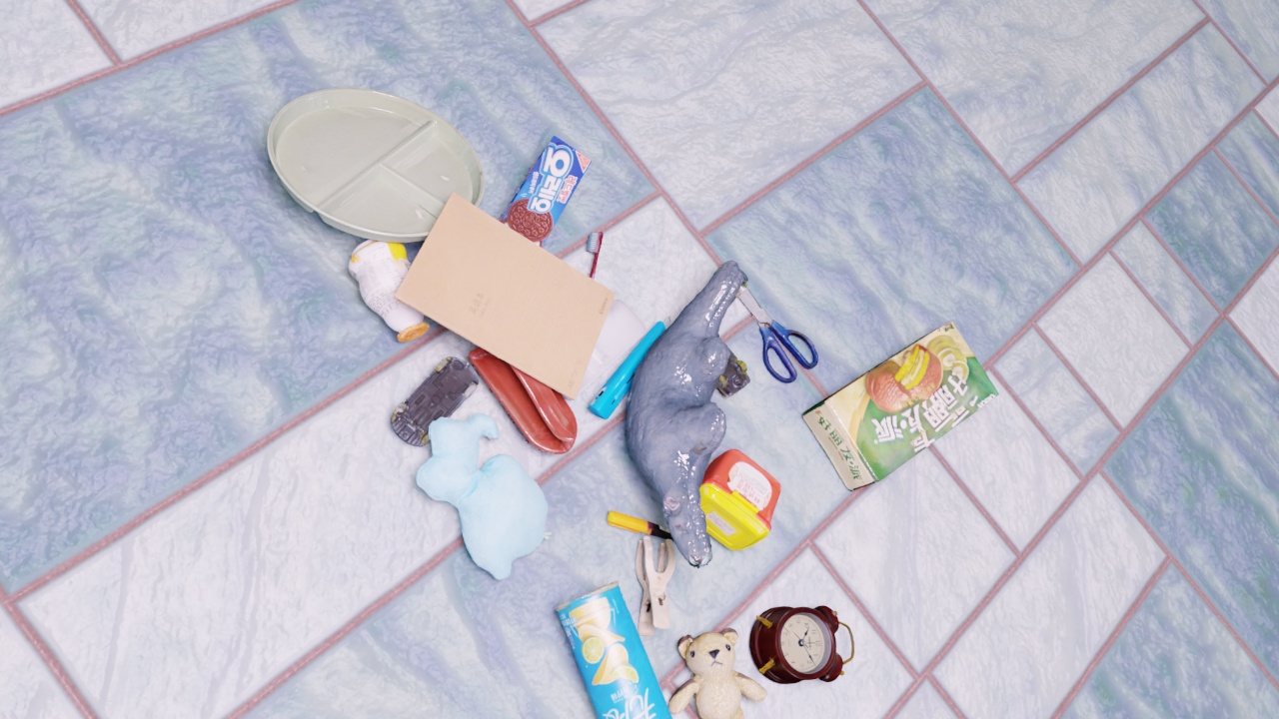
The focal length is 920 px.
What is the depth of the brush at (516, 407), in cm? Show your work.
Opposite edges: (481, 348), (558, 453)
Real span parallel to the image plane ≈ 13.9 cm
Span in pixels = √((558 - 481)² + (453 - 348)²) = 130 px
Depth = focal length × real span / span in pixels = 920 × 13.9 / 130 = 98.4 cm
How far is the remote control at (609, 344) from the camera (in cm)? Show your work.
Opposite edges: (637, 316), (579, 392)
Real span parallel to the image plane ≈ 10.8 cm
Span in pixels = √((637 - 579)² + (392 - 316)²) = 96 px
Depth = focal length × real span / span in pixels = 920 × 10.8 / 96 = 103.5 cm
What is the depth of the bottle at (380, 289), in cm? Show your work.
Opposite edges: (371, 239), (402, 342)
Real span parallel to the image plane ≈ 11.2 cm
Span in pixels = √((402 - 371)² + (342 - 239)²) = 108 px
Depth = focal length × real span / span in pixels = 920 × 11.2 / 108 = 95.4 cm
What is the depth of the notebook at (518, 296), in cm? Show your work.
Opposite edges: (421, 246), (595, 348)
Real span parallel to the image plane ≈ 21.2 cm
Span in pixels = √((595 - 421)² + (348 - 246)²) = 202 px
Depth = focal length × real span / span in pixels = 920 × 21.2 / 202 = 96.6 cm
